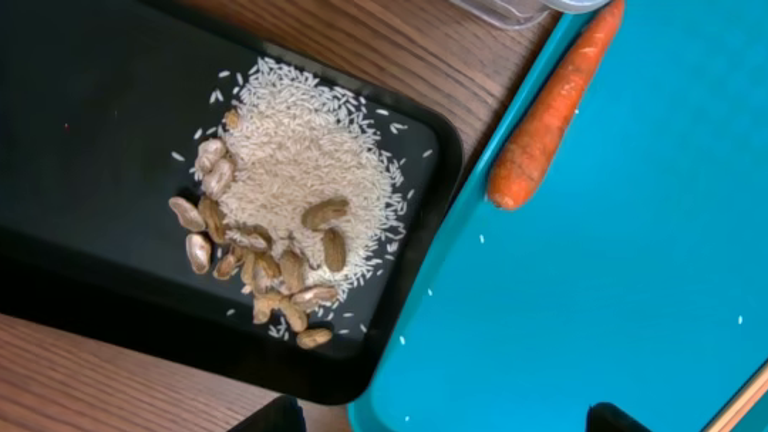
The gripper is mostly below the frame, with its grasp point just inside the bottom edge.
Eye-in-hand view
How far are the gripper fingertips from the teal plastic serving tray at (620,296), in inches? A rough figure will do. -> It measures 10 in.
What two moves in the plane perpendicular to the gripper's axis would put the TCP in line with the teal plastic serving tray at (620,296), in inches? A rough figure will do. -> The alignment correction needed for the teal plastic serving tray at (620,296) in the tool frame is 5 in to the right and 4 in down.
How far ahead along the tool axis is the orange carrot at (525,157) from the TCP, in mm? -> That'd be 184 mm.
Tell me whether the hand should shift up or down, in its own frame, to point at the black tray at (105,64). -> In the gripper's own frame, pointing straight at the black tray at (105,64) requires the gripper to move up.
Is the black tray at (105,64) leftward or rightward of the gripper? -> That's left.
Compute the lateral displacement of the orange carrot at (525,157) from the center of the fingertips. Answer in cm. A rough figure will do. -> For the orange carrot at (525,157): 4 cm to the right.
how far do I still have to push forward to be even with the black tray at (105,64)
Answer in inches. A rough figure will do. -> 8 in ahead.
